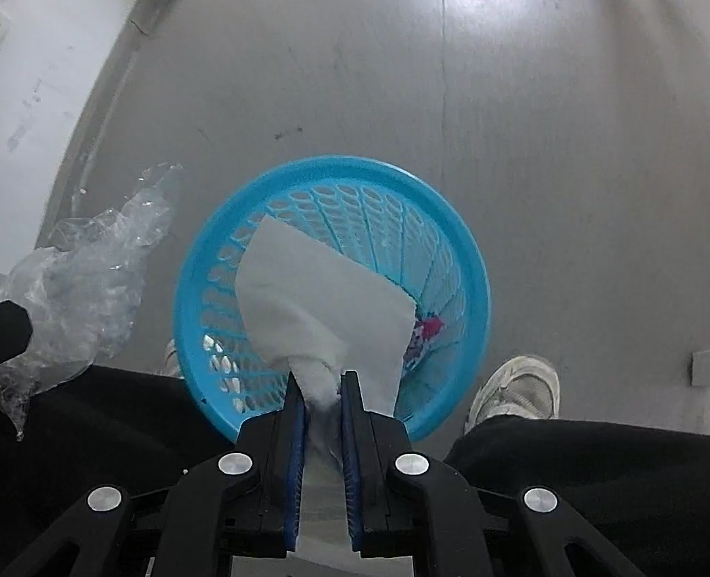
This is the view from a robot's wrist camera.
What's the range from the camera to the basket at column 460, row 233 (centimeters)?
32.0 centimeters
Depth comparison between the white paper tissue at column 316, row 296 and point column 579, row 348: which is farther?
point column 579, row 348
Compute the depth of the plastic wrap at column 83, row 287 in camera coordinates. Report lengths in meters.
0.134 meters
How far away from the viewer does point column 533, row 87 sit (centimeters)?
61.8 centimeters
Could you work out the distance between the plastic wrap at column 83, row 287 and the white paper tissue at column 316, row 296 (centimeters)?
8.9 centimeters
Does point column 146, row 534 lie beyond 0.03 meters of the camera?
yes
